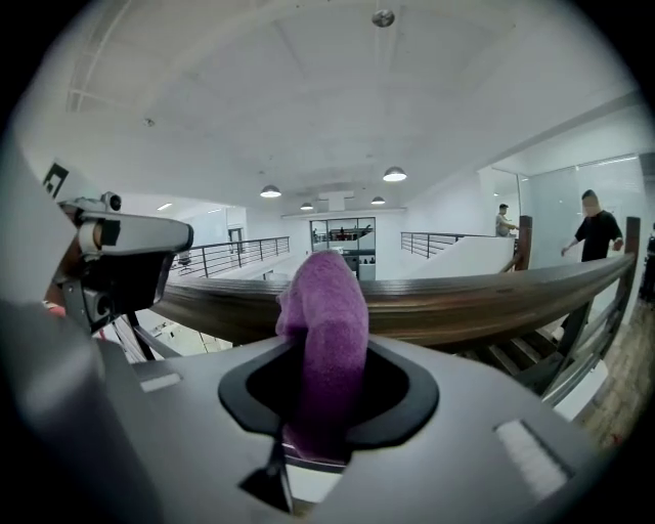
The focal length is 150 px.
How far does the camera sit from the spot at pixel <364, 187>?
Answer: 620 cm
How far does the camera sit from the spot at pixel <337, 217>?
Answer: 737 cm
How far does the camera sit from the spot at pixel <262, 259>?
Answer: 576 cm
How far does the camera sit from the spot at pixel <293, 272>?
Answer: 815 cm
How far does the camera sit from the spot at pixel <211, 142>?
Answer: 249 cm
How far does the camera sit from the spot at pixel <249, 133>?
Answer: 269 cm
